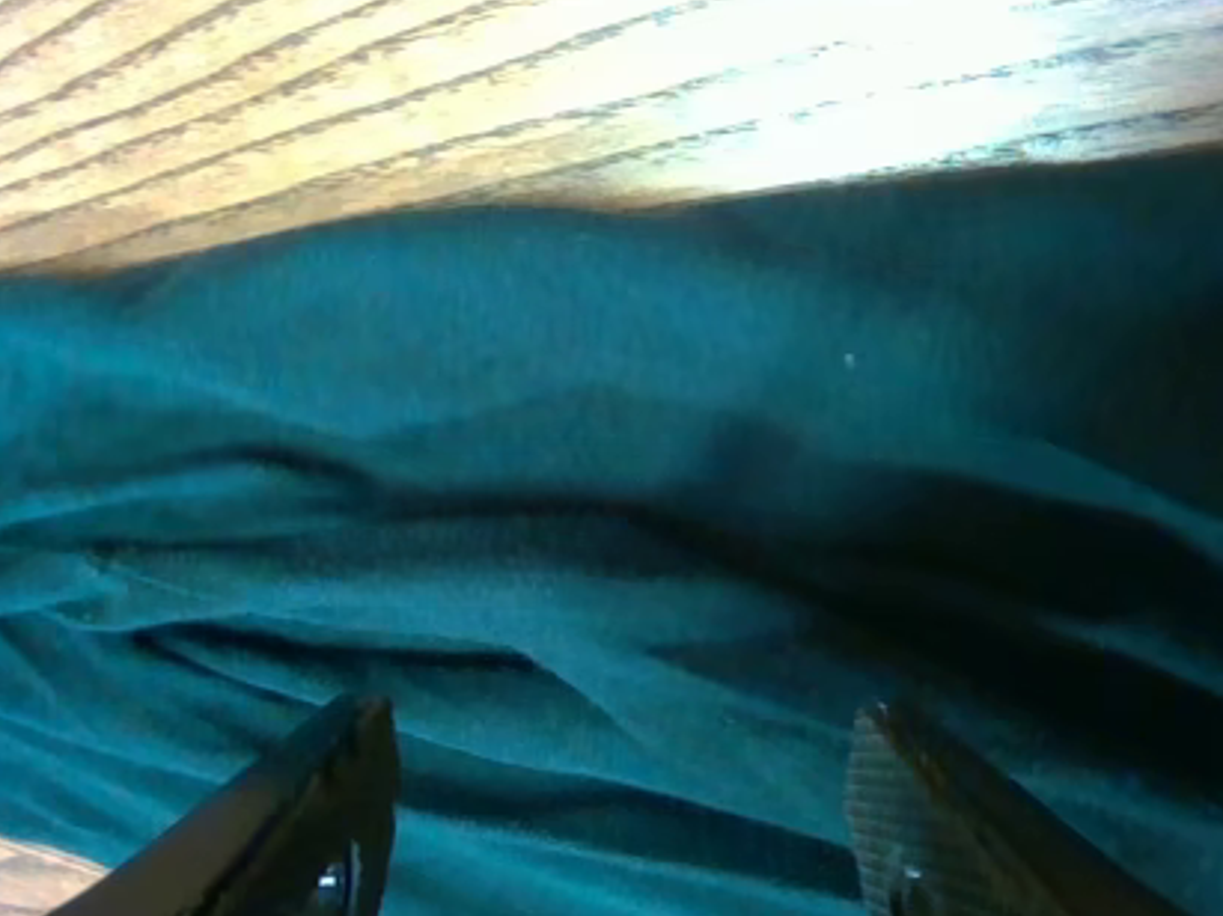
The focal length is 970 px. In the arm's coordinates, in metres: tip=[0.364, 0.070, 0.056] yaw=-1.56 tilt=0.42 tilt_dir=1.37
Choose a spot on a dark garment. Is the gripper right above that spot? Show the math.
Dark garment: at (1081, 447)
Going straight down, the gripper lands at: (776, 510)
Offset right in the image ≈ 0.039 m
Offset up in the image ≈ 0.018 m
Image right, in the arm's axes = (cos(yaw), sin(yaw)) = (cos(-1.56), sin(-1.56)) = (0.011, -1.000)
Image up, in the arm's axes = (-sin(yaw), cos(yaw)) = (1.000, 0.011)
Move = offset right × image right + offset up × image up = 0.039 × (0.011, -1.000) + 0.018 × (1.000, 0.011) = (0.018, -0.039) m
Target = tip + move = (0.364, 0.070) + (0.018, -0.039) = (0.382, 0.031) m
Length of the move = √(0.018² + (-0.039)²) = 0.043 m
Lined up (within 0.02 m)? 0.043 ≥ 0.02, so no
